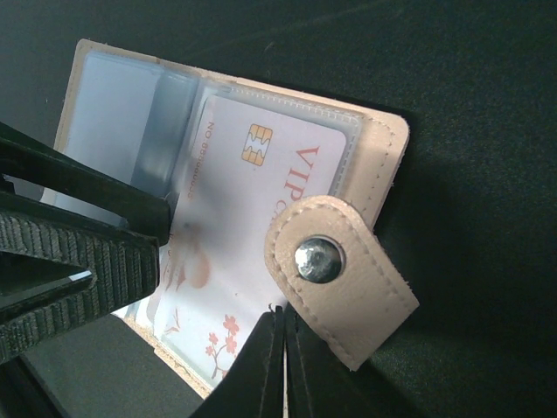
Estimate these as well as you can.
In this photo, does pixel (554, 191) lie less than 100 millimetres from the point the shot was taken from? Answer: Yes.
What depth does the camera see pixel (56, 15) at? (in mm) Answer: The camera is 186 millimetres from pixel (56, 15).
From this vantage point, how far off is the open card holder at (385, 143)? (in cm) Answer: I'd say 8.6 centimetres.
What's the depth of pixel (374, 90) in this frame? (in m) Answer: 0.091 metres from the camera.
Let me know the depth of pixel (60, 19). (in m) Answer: I'd estimate 0.183 metres.
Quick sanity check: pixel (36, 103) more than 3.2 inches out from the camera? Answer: Yes.
